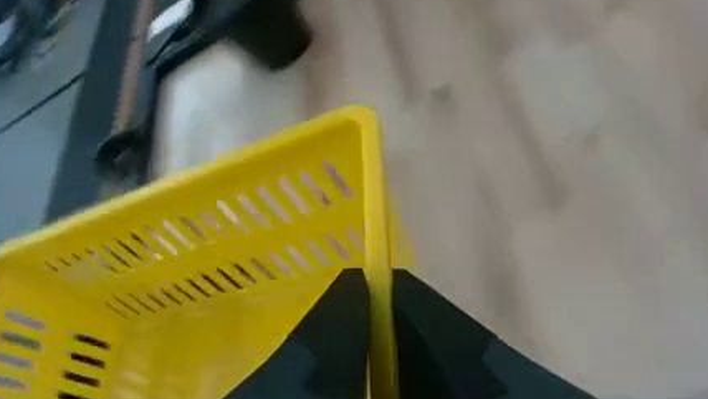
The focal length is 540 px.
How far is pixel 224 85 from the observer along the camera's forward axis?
0.661m

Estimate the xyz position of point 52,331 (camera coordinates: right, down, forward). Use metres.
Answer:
(-0.108, 0.047, 0.185)

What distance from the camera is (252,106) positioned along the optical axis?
60.8 centimetres

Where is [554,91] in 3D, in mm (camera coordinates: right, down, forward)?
(156, -84, 425)

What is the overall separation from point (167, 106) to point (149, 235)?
22.58 inches

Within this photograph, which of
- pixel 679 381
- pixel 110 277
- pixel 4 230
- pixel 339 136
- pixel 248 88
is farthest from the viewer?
pixel 4 230

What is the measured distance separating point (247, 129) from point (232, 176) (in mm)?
447

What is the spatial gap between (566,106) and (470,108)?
7.7cm

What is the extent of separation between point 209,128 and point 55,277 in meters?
0.458

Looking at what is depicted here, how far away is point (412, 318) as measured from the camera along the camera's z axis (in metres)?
0.081

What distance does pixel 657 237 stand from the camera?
13.18 inches

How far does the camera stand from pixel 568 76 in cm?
42.7

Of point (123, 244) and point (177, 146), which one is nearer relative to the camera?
point (123, 244)

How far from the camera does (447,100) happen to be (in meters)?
0.474

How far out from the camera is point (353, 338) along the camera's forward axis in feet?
0.242

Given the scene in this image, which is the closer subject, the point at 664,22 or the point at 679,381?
the point at 679,381

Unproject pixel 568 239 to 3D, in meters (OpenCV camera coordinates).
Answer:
(0.140, 0.026, 0.360)

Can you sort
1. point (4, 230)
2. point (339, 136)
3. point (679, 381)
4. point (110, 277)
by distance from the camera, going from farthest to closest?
point (4, 230) > point (679, 381) > point (110, 277) > point (339, 136)

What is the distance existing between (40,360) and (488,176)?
0.324 m

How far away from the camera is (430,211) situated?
1.384ft

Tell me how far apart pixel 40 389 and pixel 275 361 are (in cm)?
15.2

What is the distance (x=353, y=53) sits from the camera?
1.871 ft

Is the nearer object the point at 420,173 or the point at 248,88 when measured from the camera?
the point at 420,173
